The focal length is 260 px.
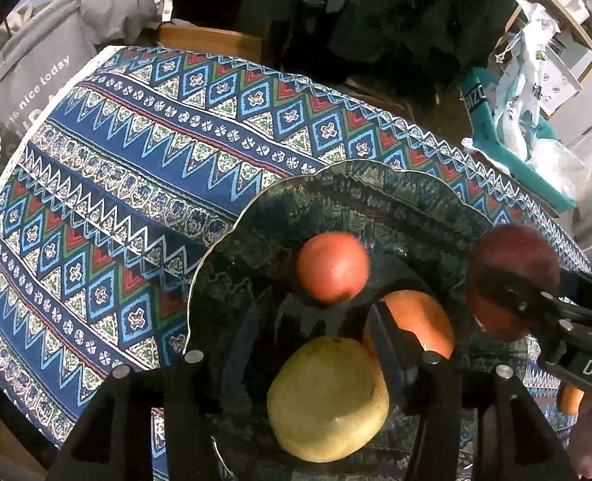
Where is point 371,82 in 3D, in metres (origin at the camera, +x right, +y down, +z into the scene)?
(0.208, -0.452, 0.619)

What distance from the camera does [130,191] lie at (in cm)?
18.2

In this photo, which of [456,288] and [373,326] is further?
[456,288]

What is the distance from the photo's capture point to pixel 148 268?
0.561 ft

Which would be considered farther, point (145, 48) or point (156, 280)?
point (145, 48)

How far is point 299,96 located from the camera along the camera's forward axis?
0.706 feet

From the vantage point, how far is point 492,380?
56 mm

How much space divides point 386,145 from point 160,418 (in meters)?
0.292

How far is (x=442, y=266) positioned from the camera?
20.4 cm

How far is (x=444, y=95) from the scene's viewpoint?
0.445 m

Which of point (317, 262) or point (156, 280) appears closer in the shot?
point (317, 262)

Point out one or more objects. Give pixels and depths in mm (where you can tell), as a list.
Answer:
- glass plate (241, 227)
- orange (423, 326): 128 mm
- small red fruit (332, 267): 144 mm

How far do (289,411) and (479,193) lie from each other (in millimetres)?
266

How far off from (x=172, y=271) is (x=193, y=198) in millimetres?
59

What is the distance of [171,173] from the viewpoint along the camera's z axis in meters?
0.193

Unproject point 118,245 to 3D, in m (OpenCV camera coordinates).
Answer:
(-0.140, 0.004, 0.169)

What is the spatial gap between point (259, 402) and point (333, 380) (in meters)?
0.076

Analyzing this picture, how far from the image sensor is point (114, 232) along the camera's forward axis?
0.171 m
